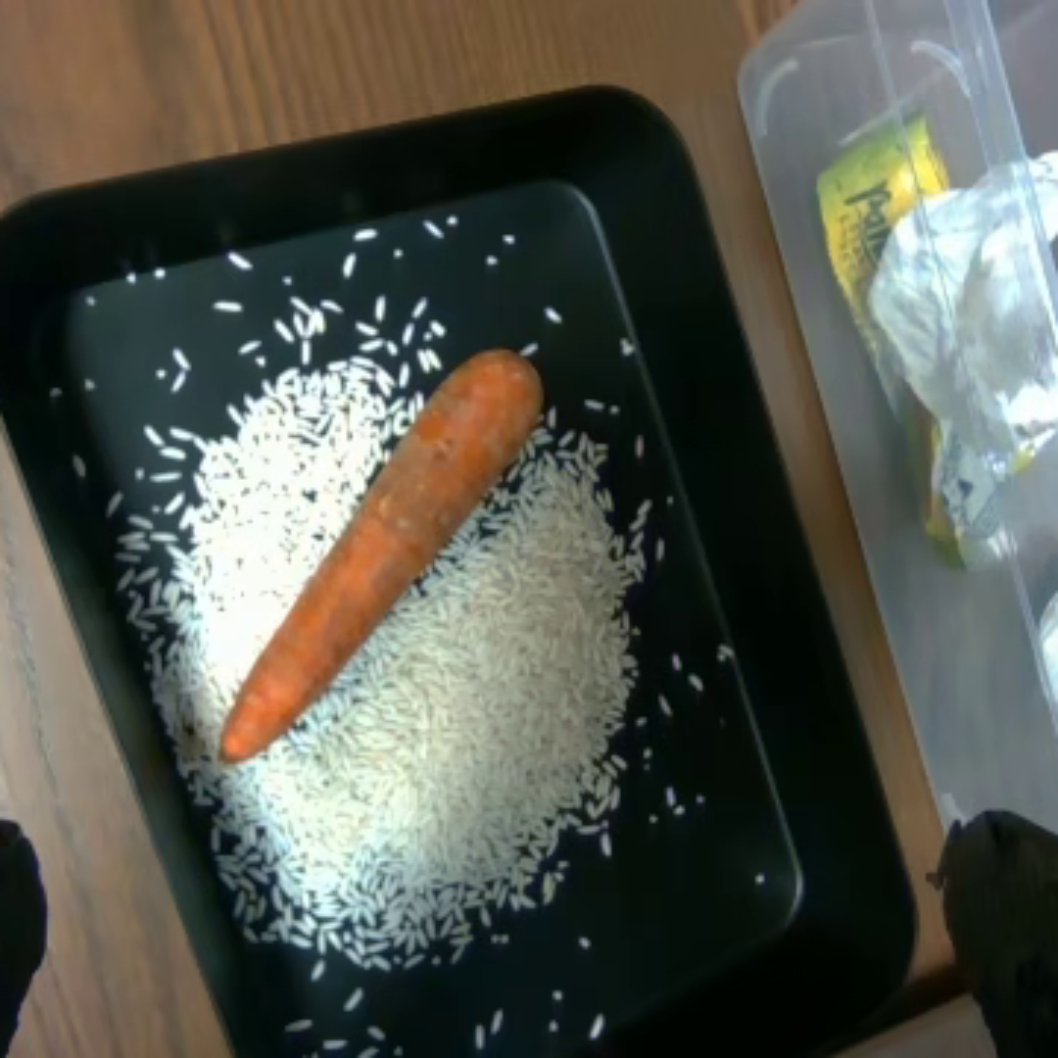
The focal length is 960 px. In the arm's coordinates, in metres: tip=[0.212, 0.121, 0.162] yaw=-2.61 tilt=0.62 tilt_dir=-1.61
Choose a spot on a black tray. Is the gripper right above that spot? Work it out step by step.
Black tray: pixel (730, 959)
Where the gripper would land: (261, 693)
Gap right in the image ≈ 0.149 m
Gap up in the image ≈ -0.089 m
Image right, in the arm's axes = (cos(yaw), sin(yaw)) = (cos(-2.61), sin(-2.61)) = (-0.862, -0.507)
Image up, in the arm's axes = (-sin(yaw), cos(yaw)) = (0.507, -0.862)
Move = gap right · image right + gap up · image up = 0.149 · (-0.862, -0.507) + (-0.089) · (0.507, -0.862) = (-0.174, 0.001) m
Target = tip + move = (0.212, 0.121) + (-0.174, 0.001) = (0.038, 0.122) m
Distance to move = √((-0.174)² + 0.001²) = 0.174 m
Lined up (within 0.02 m)? 0.174 ≥ 0.02, so no
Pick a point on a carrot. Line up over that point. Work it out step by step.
Carrot: pixel (462, 442)
Where the gripper would land: (261, 693)
Gap right in the image ≈ 0.048 m
Gap up in the image ≈ 0.066 m
Image right, in the arm's axes = (cos(yaw), sin(yaw)) = (cos(-2.61), sin(-2.61)) = (-0.862, -0.507)
Image up, in the arm's axes = (-sin(yaw), cos(yaw)) = (0.507, -0.862)
Move = gap right · image right + gap up · image up = 0.048 · (-0.862, -0.507) + 0.066 · (0.507, -0.862) = (-0.008, -0.081) m
Target = tip + move = (0.212, 0.121) + (-0.008, -0.081) = (0.204, 0.040) m
Distance to move = √((-0.008)² + (-0.081)²) = 0.081 m
Lined up before the move (within 0.02 m)? 0.081 ≥ 0.02, so no
